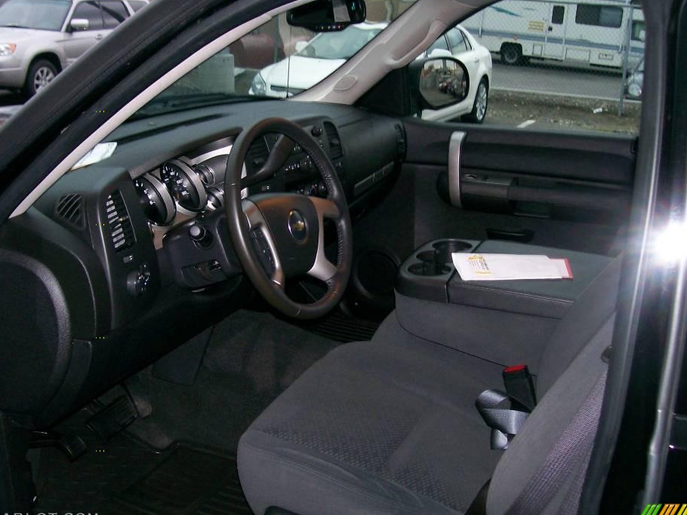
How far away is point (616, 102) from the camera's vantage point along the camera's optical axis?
4.07 meters

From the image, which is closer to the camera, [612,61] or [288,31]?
[288,31]

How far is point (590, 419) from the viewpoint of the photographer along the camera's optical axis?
1.11m

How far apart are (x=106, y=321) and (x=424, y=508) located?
0.86m

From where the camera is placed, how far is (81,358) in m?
1.82

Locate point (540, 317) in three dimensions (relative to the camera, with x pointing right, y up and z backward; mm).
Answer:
(546, -165, -2128)

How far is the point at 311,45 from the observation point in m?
3.48

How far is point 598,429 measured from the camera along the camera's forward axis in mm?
1003

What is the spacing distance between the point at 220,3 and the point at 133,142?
42.3 inches

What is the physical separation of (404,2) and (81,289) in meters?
1.81

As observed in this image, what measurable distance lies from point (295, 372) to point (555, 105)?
244cm

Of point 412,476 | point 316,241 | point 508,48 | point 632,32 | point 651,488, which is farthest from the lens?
point 508,48

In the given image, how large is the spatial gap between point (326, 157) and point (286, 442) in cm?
86

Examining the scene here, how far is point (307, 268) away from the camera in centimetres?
211

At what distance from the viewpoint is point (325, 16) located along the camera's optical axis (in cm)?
182

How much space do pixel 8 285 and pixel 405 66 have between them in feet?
6.88

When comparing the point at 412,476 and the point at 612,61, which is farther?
the point at 612,61

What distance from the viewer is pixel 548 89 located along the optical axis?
191 inches

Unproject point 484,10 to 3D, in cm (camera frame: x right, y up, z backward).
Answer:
(61, 106, -330)

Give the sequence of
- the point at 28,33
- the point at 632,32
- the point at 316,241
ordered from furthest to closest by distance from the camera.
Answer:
1. the point at 28,33
2. the point at 632,32
3. the point at 316,241

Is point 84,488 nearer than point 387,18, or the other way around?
point 84,488

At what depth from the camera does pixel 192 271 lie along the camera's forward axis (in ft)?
6.79

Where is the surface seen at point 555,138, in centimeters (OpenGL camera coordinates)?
(85, 48, -310)
